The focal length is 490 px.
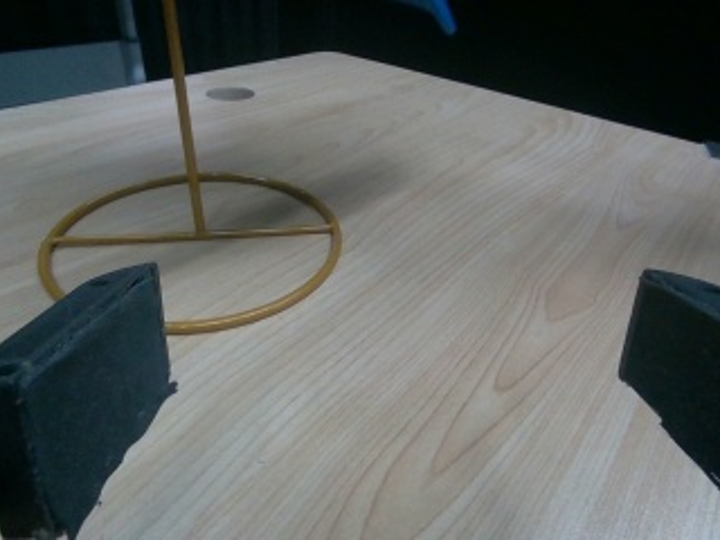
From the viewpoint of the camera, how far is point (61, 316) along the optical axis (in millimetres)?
66

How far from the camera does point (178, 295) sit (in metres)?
0.232

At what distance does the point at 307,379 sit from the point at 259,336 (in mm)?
33

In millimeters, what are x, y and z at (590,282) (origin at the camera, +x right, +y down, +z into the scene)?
(126, 7, 269)

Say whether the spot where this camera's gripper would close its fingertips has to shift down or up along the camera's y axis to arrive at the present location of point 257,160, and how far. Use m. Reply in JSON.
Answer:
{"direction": "up", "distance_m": 0.091}

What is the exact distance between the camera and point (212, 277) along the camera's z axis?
24.5 centimetres

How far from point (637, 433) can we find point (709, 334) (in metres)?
0.133

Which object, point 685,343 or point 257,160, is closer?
point 685,343

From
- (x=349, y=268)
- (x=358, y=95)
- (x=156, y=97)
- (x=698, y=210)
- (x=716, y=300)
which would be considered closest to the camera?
(x=716, y=300)

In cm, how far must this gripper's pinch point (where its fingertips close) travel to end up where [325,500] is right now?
8.0

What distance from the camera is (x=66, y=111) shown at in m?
0.430

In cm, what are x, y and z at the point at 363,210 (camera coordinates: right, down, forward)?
(0.2, -3.9, 31.8)

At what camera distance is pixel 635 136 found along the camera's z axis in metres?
0.491

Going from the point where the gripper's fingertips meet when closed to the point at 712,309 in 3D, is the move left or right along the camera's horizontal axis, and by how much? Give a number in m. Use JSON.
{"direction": "right", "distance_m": 0.047}

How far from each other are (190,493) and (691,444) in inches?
5.39

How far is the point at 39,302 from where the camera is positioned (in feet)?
0.724

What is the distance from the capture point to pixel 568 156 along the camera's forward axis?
42.8cm

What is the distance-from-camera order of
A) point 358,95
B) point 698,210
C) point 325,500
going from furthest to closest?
point 358,95 → point 698,210 → point 325,500

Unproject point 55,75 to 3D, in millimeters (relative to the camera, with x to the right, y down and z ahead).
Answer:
(-975, -622, 1528)

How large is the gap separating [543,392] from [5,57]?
1.784 meters

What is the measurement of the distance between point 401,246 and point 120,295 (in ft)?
0.723

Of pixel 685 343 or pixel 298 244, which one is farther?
pixel 298 244

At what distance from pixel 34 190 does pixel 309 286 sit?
0.206m

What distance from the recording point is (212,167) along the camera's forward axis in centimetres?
35.6

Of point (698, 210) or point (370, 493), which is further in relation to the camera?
point (698, 210)

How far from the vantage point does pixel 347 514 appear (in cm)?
15.2

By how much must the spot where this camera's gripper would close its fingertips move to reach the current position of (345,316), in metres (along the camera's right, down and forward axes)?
(-0.014, 0.014, 0.116)
